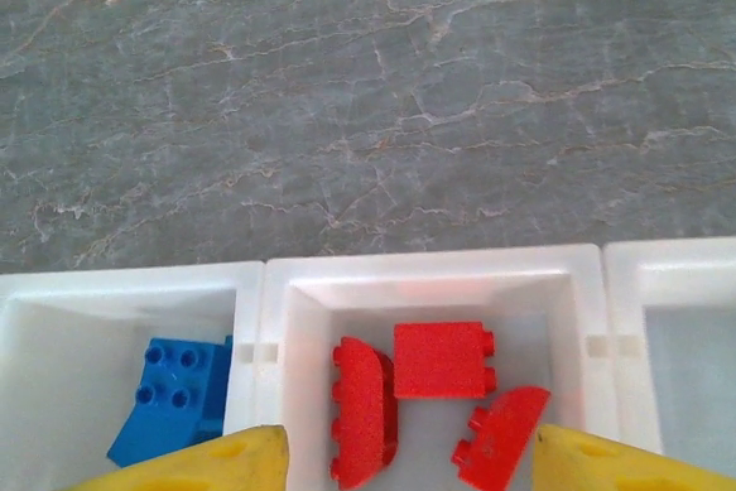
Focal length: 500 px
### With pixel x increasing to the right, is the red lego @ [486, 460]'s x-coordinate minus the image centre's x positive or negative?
positive

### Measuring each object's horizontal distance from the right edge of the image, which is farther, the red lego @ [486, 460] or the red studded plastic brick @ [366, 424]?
the red studded plastic brick

